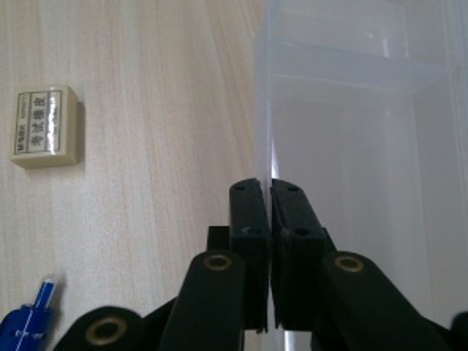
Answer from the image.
Please tell me how long the small eraser is. (in centimeters) ~3.4 cm
